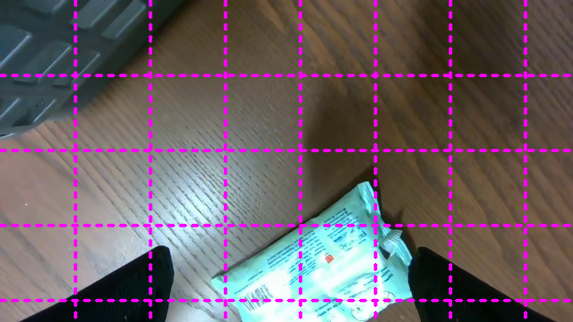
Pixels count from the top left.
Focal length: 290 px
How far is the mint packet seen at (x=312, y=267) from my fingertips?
10.8 centimeters
